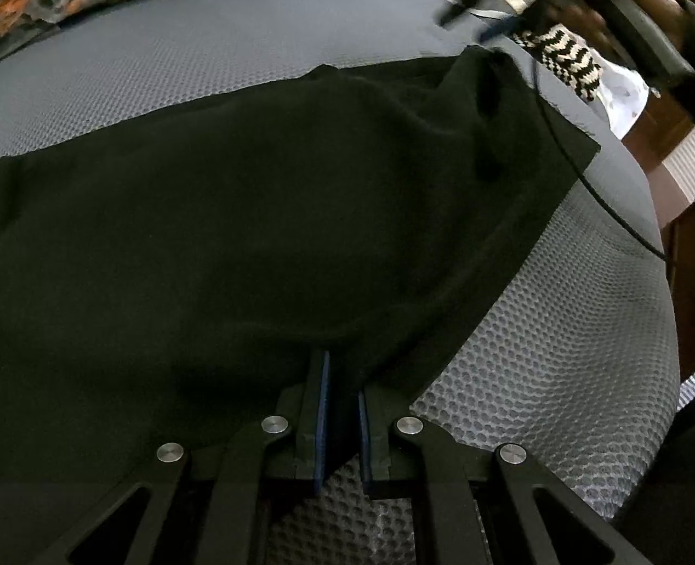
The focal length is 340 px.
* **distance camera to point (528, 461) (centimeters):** 6.3
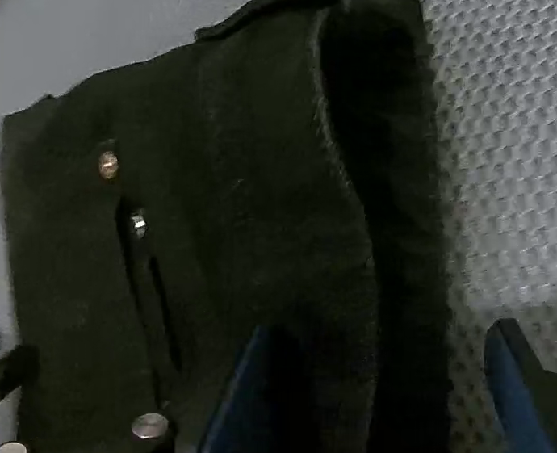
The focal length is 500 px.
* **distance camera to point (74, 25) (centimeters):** 36.5
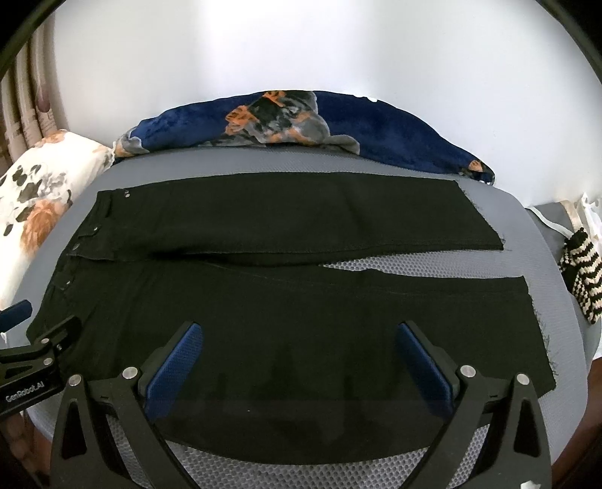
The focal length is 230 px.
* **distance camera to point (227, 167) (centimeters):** 41.6
